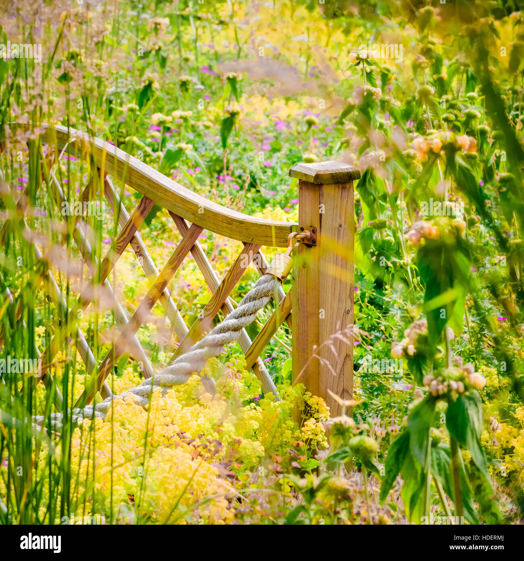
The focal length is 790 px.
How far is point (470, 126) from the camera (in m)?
1.788
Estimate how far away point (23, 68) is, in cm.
120.9
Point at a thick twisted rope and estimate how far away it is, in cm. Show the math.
Location: (188, 358)
Edges: (36, 424), (280, 281)
Size in the image = √((280 - 36)² + (424 - 281)²) = 283 px
Actual size ≈ 56.0 cm
Depth = focal length · actual size / size in the image = 790 · 56.0 / 283 = 156.3 cm
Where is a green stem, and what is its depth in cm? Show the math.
Location: (456, 479)
Edges: (452, 437), (460, 524)
Size in the image = √((460 - 452)² + (524 - 437)²) = 87 px
Actual size ≈ 12.9 cm
Depth = focal length · actual size / size in the image = 790 · 12.9 / 87 = 117.1 cm
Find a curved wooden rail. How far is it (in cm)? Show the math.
Location: (166, 188)
Edges: (9, 126), (285, 244)
Size in the image = √((285 - 9)² + (244 - 126)²) = 300 px
Actual size ≈ 64.6 cm
Depth = focal length · actual size / size in the image = 790 · 64.6 / 300 = 170.1 cm
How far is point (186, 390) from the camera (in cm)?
166.4
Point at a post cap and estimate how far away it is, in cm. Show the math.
Location: (325, 172)
Edges: (289, 171), (360, 173)
Size in the image = √((360 - 289)² + (173 - 171)²) = 71 px
Actual size ≈ 13.4 cm
Depth = focal length · actual size / size in the image = 790 · 13.4 / 71 = 149.1 cm
